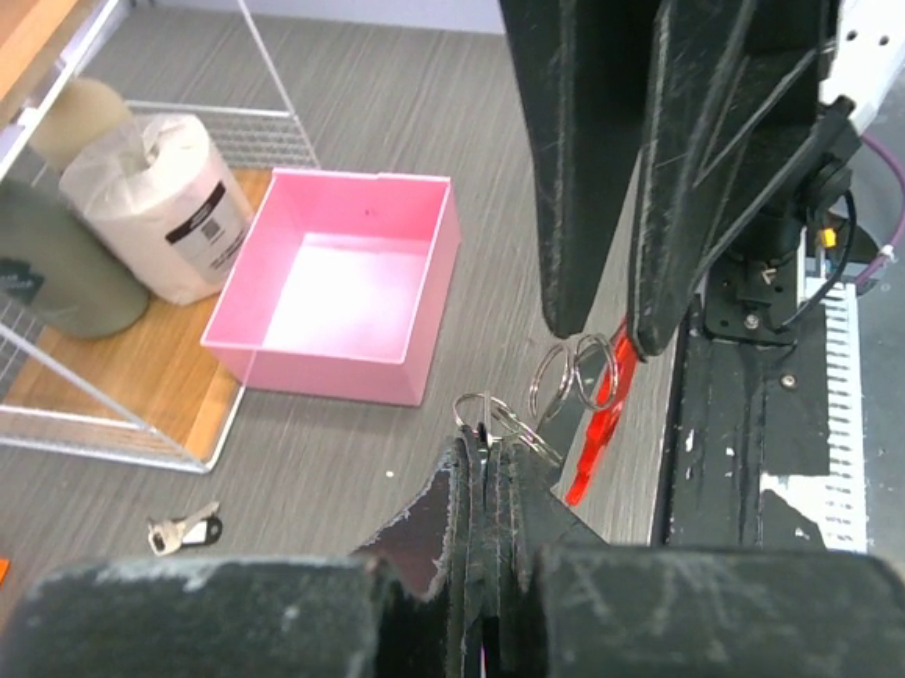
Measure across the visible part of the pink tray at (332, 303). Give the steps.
Actual size ≈ 17.8 cm
Edge pixels: (319, 393), (343, 174)
Size in pixels = sqrt((343 - 319)^2 + (393 - 174)^2) = 220 px
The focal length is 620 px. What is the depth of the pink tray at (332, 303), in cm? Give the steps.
Depth = focal length * actual size / size in pixels = 620 * 17.8 / 220 = 50.2 cm
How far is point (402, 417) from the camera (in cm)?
47.0
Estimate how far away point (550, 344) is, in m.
0.490
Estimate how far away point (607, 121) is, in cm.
15.0
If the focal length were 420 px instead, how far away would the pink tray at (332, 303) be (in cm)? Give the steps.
Depth = focal length * actual size / size in pixels = 420 * 17.8 / 220 = 34.0 cm
